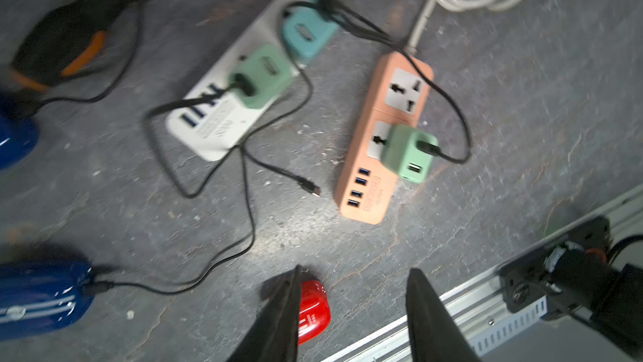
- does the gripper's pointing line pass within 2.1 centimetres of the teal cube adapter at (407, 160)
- No
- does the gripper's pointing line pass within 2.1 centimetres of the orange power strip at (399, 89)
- No
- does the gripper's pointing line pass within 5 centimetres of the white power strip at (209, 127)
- No
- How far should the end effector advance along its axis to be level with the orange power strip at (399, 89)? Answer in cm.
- 17.7 centimetres
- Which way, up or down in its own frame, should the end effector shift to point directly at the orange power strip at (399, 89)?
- Up
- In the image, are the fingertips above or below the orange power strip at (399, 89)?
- Below
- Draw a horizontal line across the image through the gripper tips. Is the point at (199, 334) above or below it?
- Below
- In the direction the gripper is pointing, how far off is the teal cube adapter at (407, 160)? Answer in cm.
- 11.7 centimetres
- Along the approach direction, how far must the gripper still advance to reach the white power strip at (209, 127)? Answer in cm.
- 12.7 centimetres
